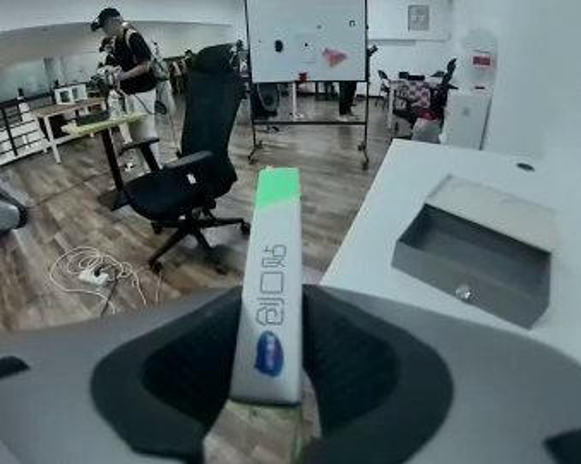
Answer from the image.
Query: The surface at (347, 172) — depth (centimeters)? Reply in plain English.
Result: Looking through the camera, the surface at (347, 172) is about 240.0 centimeters away.
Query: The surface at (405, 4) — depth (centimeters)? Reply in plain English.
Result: Looking through the camera, the surface at (405, 4) is about 367.3 centimeters away.
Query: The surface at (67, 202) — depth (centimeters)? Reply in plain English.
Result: Looking through the camera, the surface at (67, 202) is about 199.6 centimeters away.
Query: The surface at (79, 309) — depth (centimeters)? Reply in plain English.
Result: Looking through the camera, the surface at (79, 309) is about 116.2 centimeters away.
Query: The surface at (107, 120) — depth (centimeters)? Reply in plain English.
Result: Looking through the camera, the surface at (107, 120) is about 159.0 centimeters away.
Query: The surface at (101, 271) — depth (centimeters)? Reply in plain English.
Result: Looking through the camera, the surface at (101, 271) is about 135.4 centimeters away.
